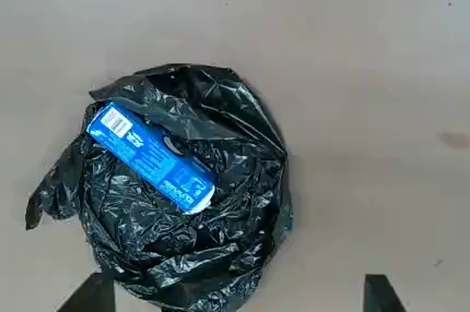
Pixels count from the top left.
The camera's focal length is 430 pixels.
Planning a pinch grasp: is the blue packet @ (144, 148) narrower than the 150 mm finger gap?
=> Yes
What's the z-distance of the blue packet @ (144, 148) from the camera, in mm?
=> 555
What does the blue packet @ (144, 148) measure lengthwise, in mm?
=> 185
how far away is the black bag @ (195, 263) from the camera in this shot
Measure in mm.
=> 636
